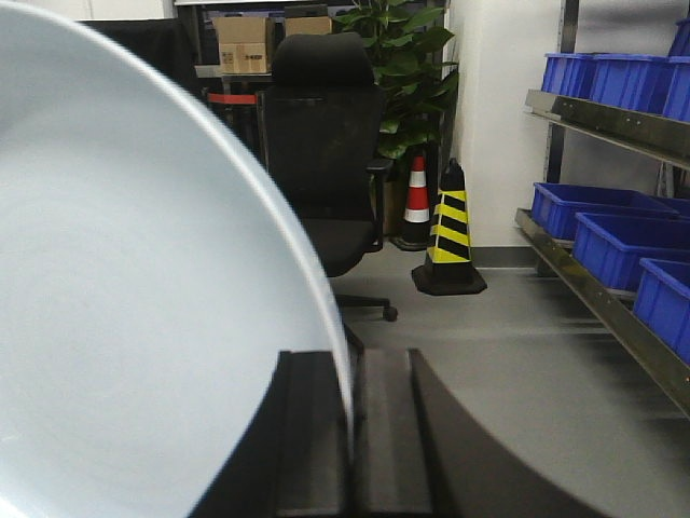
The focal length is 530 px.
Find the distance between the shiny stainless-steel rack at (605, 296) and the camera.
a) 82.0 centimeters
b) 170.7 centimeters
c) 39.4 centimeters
b
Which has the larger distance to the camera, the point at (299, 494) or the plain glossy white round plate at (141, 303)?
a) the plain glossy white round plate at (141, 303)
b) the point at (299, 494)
a
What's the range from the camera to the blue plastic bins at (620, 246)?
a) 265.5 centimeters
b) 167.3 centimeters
b
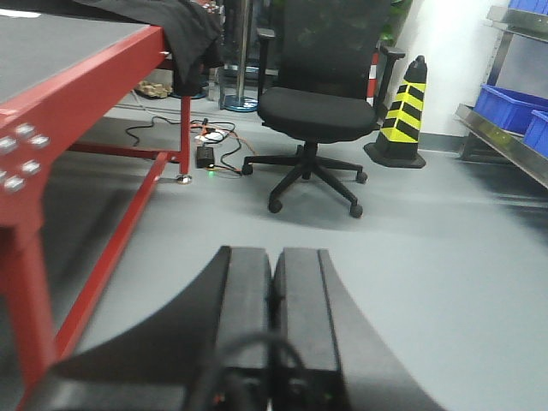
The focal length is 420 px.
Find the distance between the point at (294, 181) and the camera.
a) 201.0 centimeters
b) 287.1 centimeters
a
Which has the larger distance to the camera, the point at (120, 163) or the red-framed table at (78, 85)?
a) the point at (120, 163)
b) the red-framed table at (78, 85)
a
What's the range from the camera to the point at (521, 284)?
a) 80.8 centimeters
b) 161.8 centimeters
b
